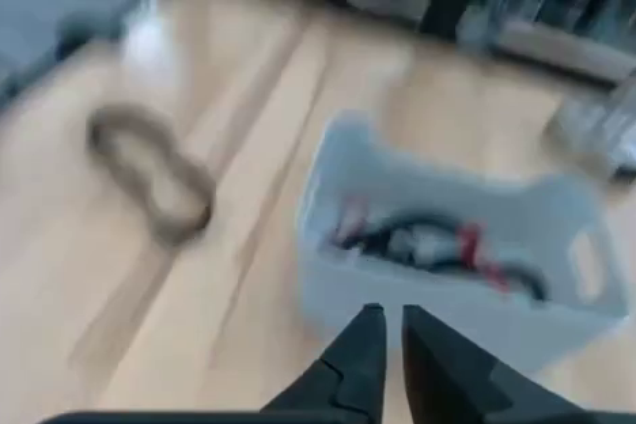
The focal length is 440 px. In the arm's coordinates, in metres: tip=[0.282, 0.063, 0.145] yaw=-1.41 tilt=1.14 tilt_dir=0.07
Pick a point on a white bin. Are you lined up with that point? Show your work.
White bin: pixel (534, 216)
Where the gripper would land if lowered straight down: below the image
Gap right in the image ≈ 0.150 m
Gap up in the image ≈ 0.181 m
Image right, in the arm's axes = (cos(yaw), sin(yaw)) = (cos(-1.41), sin(-1.41)) = (0.160, -0.987)
Image up, in the arm's axes = (-sin(yaw), cos(yaw)) = (0.987, 0.160)
Move = gap right × image right + gap up × image up = 0.150 × (0.160, -0.987) + 0.181 × (0.987, 0.160) = (0.203, -0.119) m
Goal = tip + move = (0.282, 0.063) + (0.203, -0.119) = (0.485, -0.056) m
Length of the move = √(0.203² + (-0.119)²) = 0.235 m
Lined up (within 0.02 m)? 0.235 ≥ 0.02, so no
